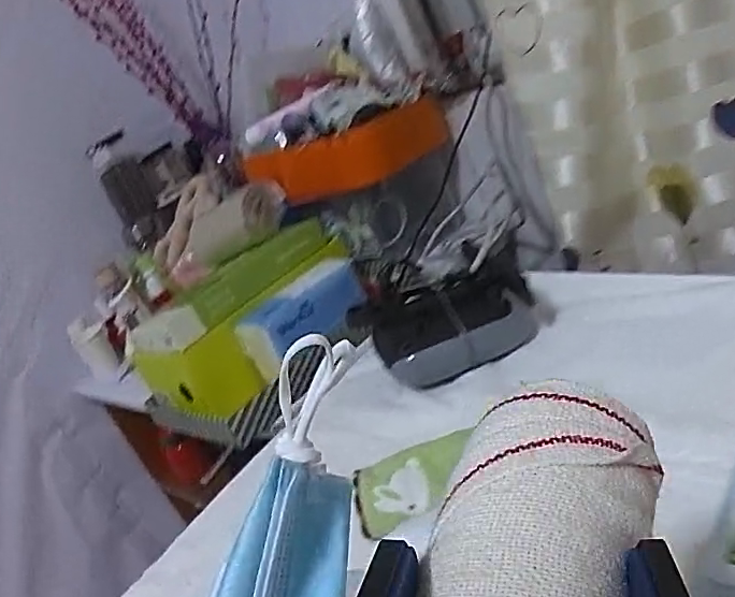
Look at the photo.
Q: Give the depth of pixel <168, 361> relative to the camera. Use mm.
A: about 717 millimeters
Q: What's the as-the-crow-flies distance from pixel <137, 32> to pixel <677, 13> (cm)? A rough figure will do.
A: about 95 centimeters
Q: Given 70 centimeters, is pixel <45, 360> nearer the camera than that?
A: no
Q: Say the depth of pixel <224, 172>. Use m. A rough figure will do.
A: about 1.11 meters
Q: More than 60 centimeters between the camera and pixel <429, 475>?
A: no
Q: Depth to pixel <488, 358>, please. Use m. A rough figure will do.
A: about 0.57 meters
